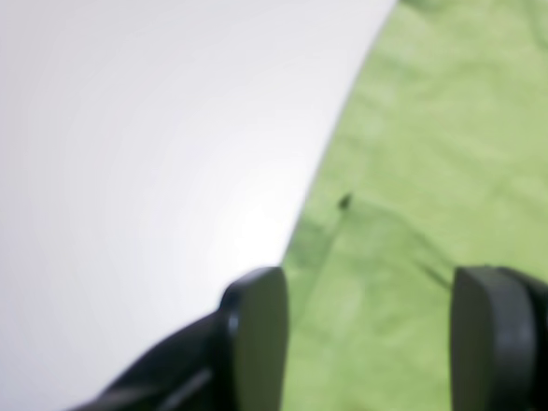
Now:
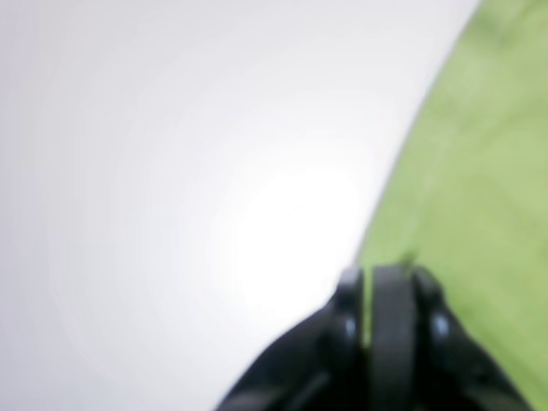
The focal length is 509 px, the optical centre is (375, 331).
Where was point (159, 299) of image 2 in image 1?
[116, 293]
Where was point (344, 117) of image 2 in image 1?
[299, 108]
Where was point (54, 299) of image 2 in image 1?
[10, 298]
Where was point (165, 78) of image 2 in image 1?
[117, 81]
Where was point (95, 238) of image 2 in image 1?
[50, 237]
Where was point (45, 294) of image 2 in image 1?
[1, 294]
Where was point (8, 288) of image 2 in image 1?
out of view
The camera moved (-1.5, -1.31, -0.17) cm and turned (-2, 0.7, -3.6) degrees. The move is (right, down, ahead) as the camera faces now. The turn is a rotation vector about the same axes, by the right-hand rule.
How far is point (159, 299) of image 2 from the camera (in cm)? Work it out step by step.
Same point in image 1: (116, 293)
Lens distortion: small
Without the rotation = (116, 293) rotated by (2, -0.7, 3.6) degrees = (111, 258)
Shift in x = 111 - 159 = -48 px
Pixels from centre = 111 - 375 = -264 px
Depth = (focal length * move right - pixels from centre * move ahead) / shift = (509 * (-1.5) - (-264) * (-0.17)) / (-48) = (-763.5 - 44.88) / (-48) = -808.38 / (-48) = 16.8 cm
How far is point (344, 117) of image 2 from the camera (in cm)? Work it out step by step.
Same point in image 1: (299, 108)
Lens distortion: small
Without the rotation = (299, 108) rotated by (2, -0.7, 3.6) degrees = (306, 81)
Shift in x = 306 - 344 = -38 px
Pixels from centre = 306 - 375 = -69 px
Depth = (focal length * move right - pixels from centre * move ahead) / shift = (509 * (-1.5) - (-69) * (-0.17)) / (-38) = (-763.5 - 11.73) / (-38) = -775.23 / (-38) = 20.4 cm
